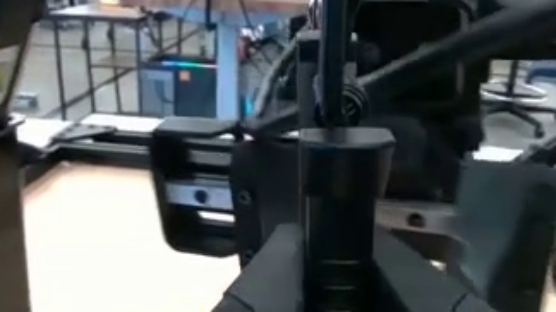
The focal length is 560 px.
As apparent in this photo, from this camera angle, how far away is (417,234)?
183 mm

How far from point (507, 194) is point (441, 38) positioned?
54 mm

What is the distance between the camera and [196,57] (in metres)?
2.40

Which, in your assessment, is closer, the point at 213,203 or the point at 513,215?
the point at 513,215

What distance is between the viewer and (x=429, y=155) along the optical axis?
18.7cm

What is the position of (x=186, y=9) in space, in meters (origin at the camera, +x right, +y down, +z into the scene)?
(-0.331, -0.530, 2.010)

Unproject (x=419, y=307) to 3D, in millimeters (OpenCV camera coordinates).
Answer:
(18, 19, 70)

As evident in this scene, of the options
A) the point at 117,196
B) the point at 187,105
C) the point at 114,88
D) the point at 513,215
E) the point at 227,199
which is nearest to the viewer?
the point at 513,215

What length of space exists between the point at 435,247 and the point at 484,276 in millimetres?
19

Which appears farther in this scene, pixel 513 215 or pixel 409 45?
pixel 409 45

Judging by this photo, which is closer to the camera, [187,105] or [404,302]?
[404,302]

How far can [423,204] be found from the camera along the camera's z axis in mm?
185

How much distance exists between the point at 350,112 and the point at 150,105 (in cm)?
249.2

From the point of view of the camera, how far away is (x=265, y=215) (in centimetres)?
18.0

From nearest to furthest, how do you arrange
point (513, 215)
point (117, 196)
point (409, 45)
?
1. point (513, 215)
2. point (409, 45)
3. point (117, 196)

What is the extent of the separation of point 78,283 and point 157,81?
209.9 cm

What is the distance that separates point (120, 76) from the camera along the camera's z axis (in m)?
3.33

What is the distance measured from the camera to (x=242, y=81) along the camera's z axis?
7.240 ft

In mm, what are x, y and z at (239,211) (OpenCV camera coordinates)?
(-13, 19, 187)

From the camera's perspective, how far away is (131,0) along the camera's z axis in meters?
2.10

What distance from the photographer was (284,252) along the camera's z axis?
0.09 m

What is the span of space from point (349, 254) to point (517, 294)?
0.10 metres

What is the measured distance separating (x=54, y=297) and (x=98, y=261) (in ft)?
0.17
